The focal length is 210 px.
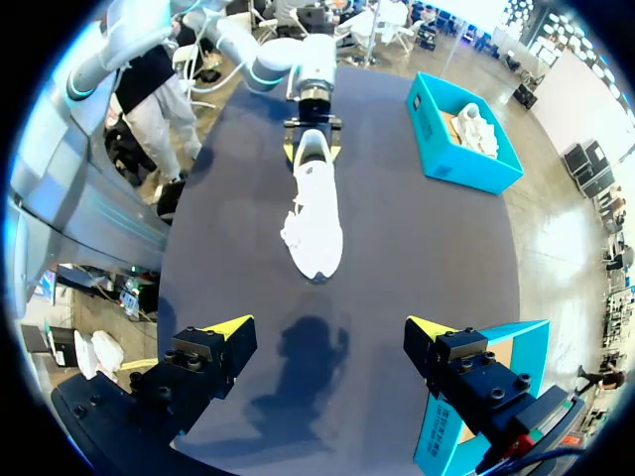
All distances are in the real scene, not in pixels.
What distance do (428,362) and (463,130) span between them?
0.734 meters

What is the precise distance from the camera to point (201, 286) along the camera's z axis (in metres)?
0.383

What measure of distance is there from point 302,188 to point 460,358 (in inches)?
14.40

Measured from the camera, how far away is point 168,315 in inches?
13.89

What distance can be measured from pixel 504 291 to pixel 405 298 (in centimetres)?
33.1

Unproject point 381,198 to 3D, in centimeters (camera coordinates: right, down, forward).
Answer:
(11.6, -10.5, 47.0)

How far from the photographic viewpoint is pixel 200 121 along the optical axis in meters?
1.476

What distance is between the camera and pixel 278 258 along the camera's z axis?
1.359 feet

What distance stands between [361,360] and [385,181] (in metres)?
0.407

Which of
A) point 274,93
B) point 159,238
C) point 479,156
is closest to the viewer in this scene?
point 479,156

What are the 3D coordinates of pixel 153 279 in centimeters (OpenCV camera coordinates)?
(-81.2, 16.1, 68.5)

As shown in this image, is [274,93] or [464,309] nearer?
[464,309]

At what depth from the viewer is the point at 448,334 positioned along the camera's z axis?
79mm

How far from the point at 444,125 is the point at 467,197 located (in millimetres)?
222

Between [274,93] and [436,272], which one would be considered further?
[274,93]

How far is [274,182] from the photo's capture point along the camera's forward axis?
0.463 m

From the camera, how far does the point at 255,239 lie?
422mm

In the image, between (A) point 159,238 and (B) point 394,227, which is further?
(A) point 159,238

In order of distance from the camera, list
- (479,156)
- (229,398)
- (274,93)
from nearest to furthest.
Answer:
(229,398) → (479,156) → (274,93)

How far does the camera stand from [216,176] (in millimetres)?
461

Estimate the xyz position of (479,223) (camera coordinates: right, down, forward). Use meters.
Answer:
(0.414, -0.057, 0.477)

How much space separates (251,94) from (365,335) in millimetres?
821

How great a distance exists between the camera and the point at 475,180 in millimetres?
473
